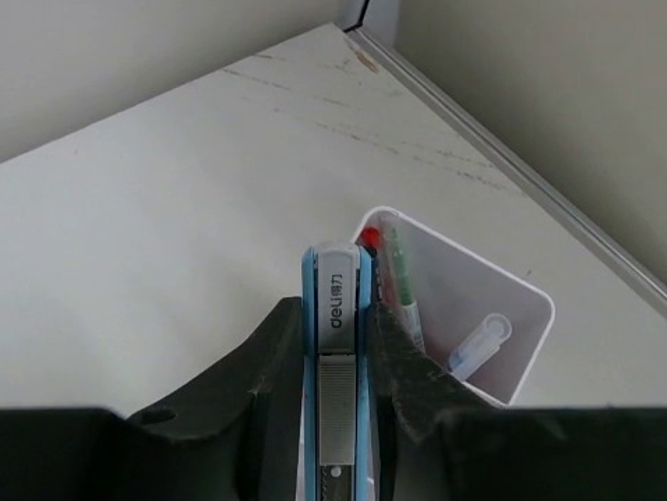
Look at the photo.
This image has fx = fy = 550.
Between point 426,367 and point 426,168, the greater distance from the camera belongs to point 426,168.
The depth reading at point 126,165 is thirty-nine centimetres.
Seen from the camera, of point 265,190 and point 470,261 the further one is point 265,190.
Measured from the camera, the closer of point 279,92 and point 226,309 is point 226,309.
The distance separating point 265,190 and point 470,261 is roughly twenty centimetres.
